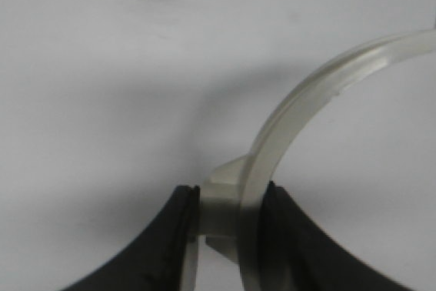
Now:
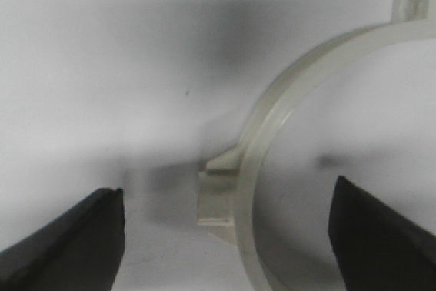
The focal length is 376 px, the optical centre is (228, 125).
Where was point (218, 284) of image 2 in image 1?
[346, 234]
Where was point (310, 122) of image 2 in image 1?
[401, 139]
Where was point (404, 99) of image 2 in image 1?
out of view
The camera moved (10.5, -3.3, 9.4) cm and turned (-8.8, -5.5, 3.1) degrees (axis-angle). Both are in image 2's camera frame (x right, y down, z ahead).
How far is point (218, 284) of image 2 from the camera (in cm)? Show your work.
In image 1: (346, 234)
Lens distortion: small
Corrected for the turn = (346, 234) rotated by (8.8, 5.5, -3.1) degrees = (387, 169)
Disparity in x = 387 - 218 = 169 px
Pixels from centre = 387 - 228 = 159 px
Depth = (focal length * move right - pixels from centre * move ahead) / disparity = (376 * 10.5 - 159 * 9.4) / 169 = (3948 - 1494.6) / 169 = 2453.4 / 169 = 14.5 cm
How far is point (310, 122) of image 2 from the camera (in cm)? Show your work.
In image 1: (401, 139)
Lens distortion: small
Corrected for the turn = (401, 139) rotated by (8.8, 5.5, -3.1) degrees = (448, 69)
Disparity in x = 448 - 310 = 138 px
Pixels from centre = 448 - 228 = 220 px
Depth = (focal length * move right - pixels from centre * move ahead) / disparity = (376 * 10.5 - 220 * 9.4) / 138 = (3948 - 2068) / 138 = 1880 / 138 = 13.6 cm
